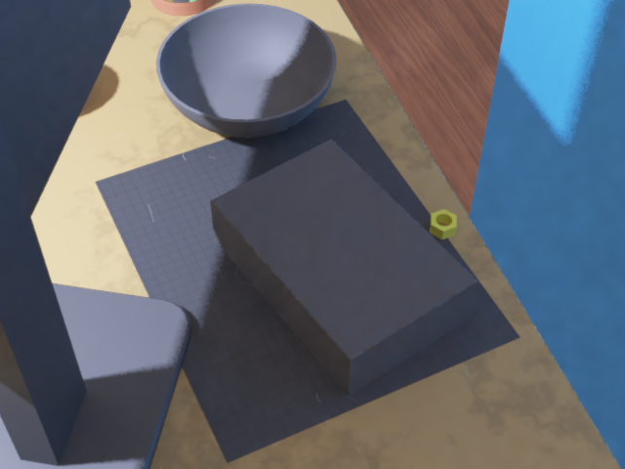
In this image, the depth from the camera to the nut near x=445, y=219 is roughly 777 mm.
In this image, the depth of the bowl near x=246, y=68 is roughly 885 mm.
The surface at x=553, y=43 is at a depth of 1231 mm.
